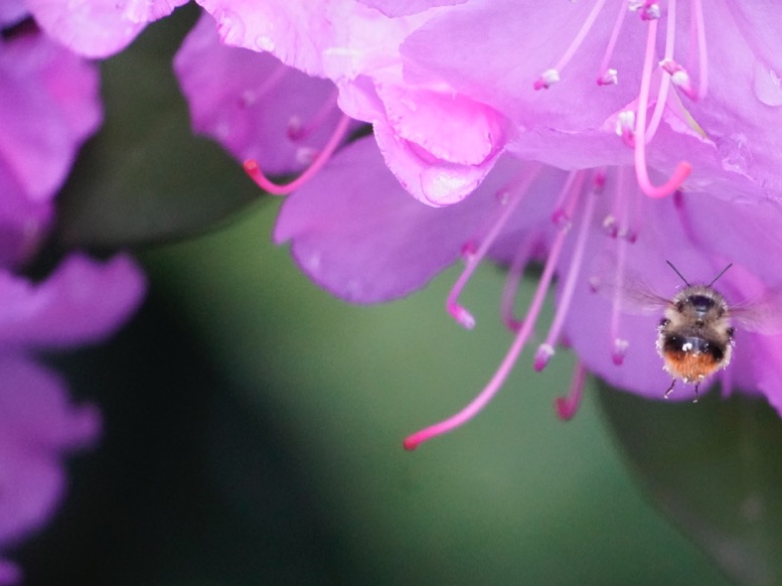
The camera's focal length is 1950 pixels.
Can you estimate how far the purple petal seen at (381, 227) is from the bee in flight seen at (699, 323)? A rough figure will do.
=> around 0.03 m
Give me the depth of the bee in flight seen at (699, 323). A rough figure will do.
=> around 0.19 m
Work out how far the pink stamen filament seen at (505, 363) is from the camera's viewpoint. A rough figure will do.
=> around 0.20 m
